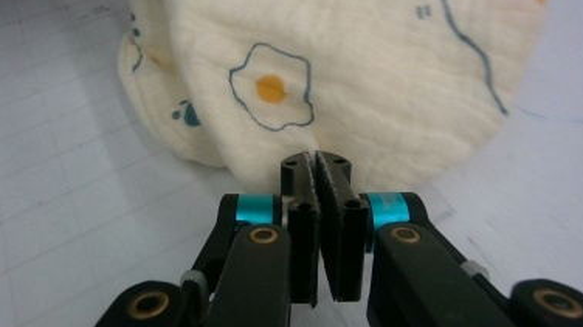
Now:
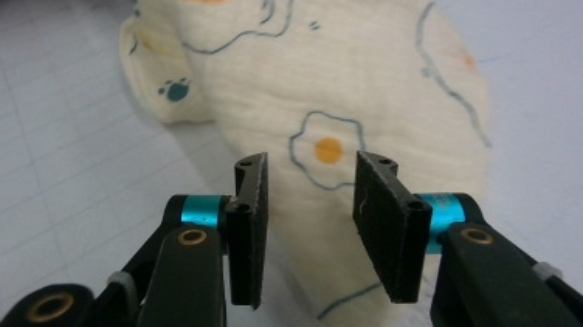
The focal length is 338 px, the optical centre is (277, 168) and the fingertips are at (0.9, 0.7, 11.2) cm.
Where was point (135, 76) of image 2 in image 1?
[142, 99]
